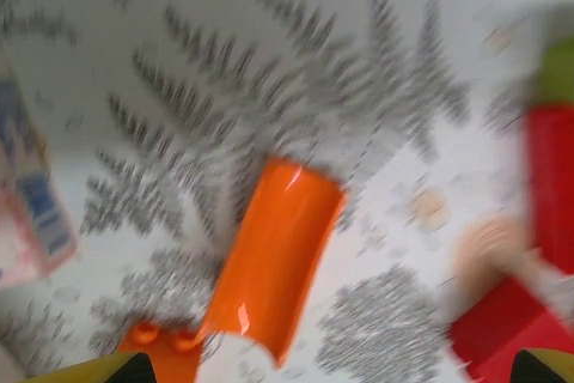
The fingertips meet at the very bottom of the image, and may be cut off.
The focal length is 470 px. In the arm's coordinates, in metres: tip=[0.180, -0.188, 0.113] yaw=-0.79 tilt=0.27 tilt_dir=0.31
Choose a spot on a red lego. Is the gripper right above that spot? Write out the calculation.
Red lego: at (508, 321)
Where the gripper would land: (302, 250)
Error right in the image ≈ 0.080 m
Error up in the image ≈ -0.033 m
Image right, in the arm's axes = (cos(yaw), sin(yaw)) = (cos(-0.79), sin(-0.79)) = (0.704, -0.710)
Image up, in the arm's axes = (-sin(yaw), cos(yaw)) = (0.710, 0.704)
Move = error right · image right + error up · image up = 0.080 · (0.704, -0.710) + (-0.033) · (0.710, 0.704) = (0.033, -0.080) m
Goal = tip + move = (0.180, -0.188) + (0.033, -0.080) = (0.213, -0.268) m
Length of the move = √(0.033² + (-0.080)²) = 0.087 m
Lined up (within 0.02 m)? 0.087 ≥ 0.02, so no
